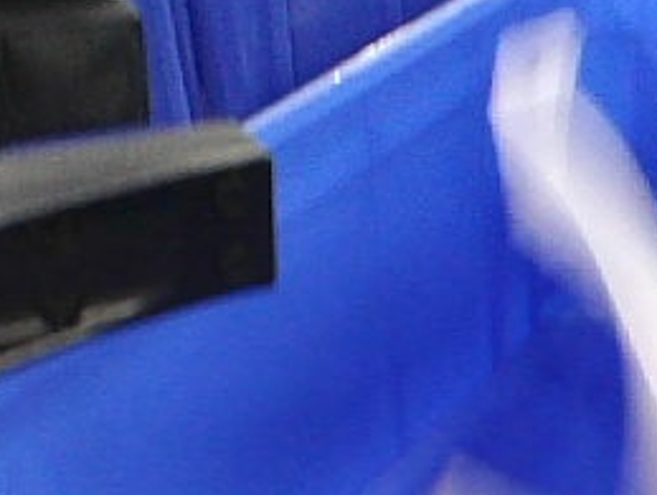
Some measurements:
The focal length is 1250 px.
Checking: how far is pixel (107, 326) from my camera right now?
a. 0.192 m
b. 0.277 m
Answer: a
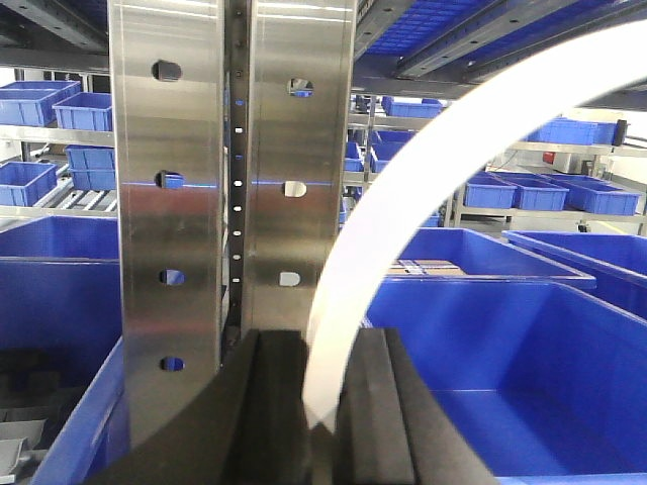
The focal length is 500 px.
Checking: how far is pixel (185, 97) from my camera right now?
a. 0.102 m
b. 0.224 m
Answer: b
